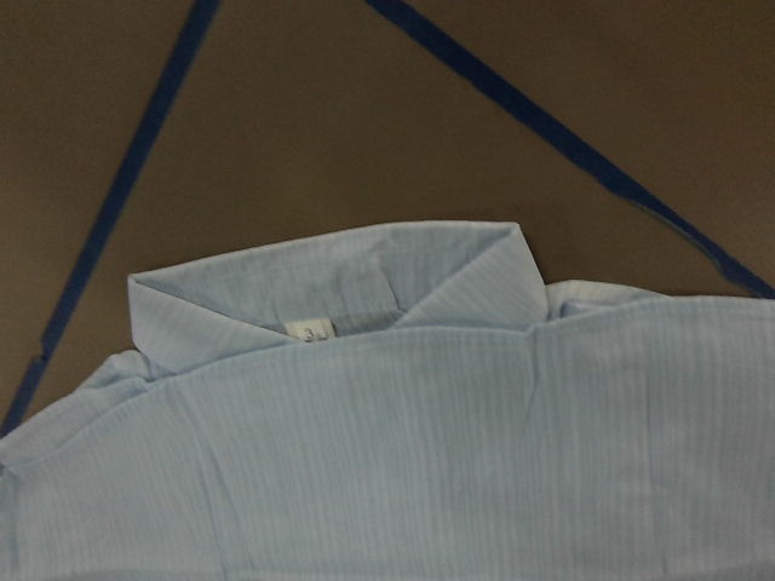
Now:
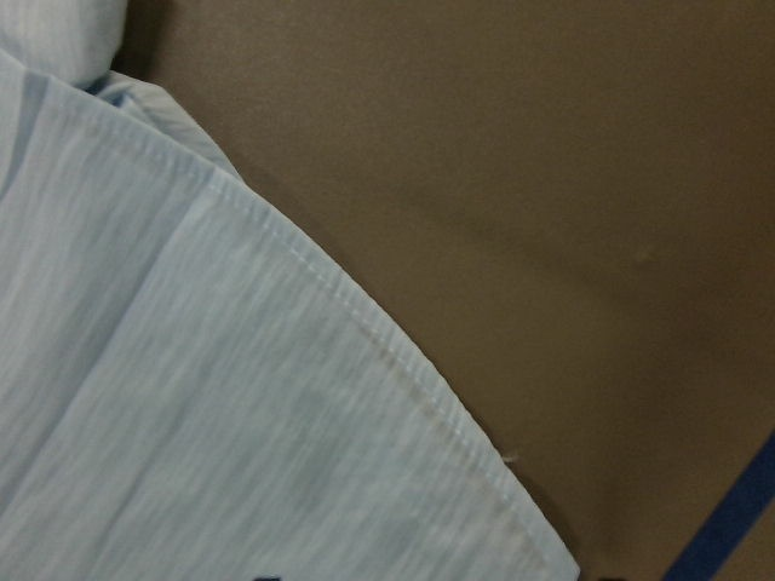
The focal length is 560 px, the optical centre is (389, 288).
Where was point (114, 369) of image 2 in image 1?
out of view
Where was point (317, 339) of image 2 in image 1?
out of view
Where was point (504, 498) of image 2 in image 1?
out of view
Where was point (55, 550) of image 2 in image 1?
out of view
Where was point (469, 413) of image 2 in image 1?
out of view
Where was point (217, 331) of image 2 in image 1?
out of view
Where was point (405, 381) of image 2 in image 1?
out of view
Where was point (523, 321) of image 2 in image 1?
out of view
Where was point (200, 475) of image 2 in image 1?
out of view
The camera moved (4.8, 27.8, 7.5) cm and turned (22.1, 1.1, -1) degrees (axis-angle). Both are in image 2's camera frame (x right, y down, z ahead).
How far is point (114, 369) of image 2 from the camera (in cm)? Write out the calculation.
Same point in image 1: out of view, so can't triangulate
Depth: about 17.1 cm
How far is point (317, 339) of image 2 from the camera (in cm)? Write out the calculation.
Same point in image 1: out of view, so can't triangulate
Depth: about 16.4 cm
